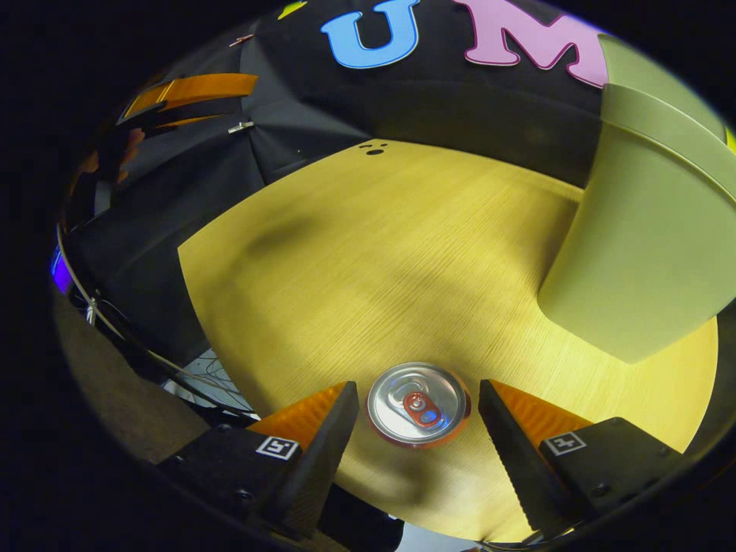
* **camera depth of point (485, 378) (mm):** 193
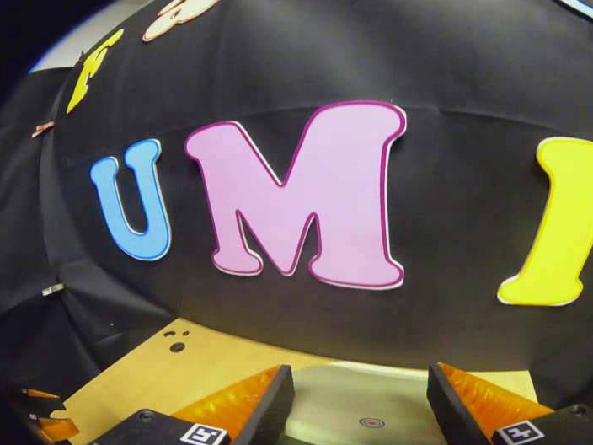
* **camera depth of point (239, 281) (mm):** 534
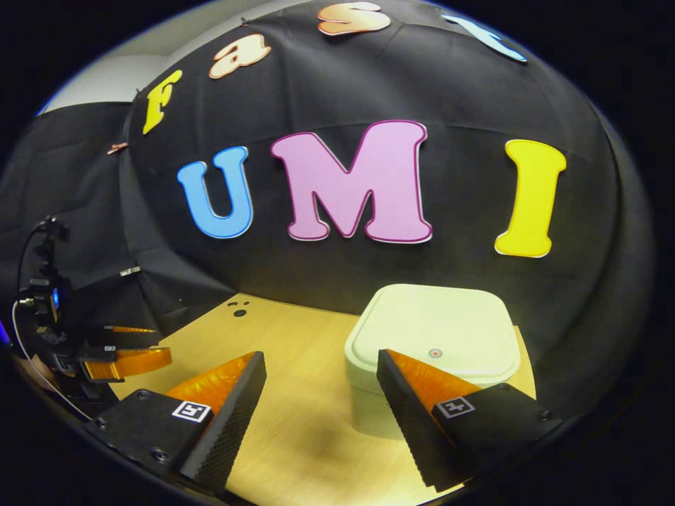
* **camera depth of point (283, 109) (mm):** 428
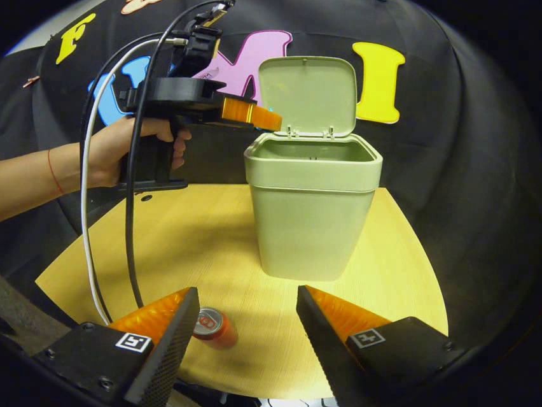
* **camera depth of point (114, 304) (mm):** 305
